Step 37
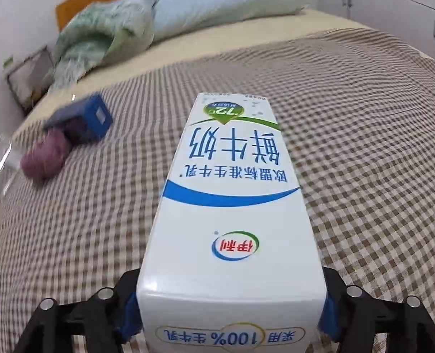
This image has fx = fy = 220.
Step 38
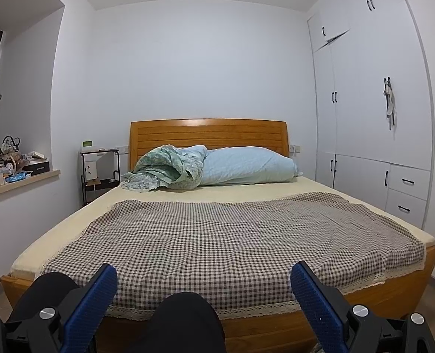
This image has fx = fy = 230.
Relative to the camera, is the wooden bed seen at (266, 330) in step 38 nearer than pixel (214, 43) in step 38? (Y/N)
Y

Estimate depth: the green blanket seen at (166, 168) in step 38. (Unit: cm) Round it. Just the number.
160

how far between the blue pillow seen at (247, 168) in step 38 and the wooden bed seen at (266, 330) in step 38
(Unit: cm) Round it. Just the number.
141

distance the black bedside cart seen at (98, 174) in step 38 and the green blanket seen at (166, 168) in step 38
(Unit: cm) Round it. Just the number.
100

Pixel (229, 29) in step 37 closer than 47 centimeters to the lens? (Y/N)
N

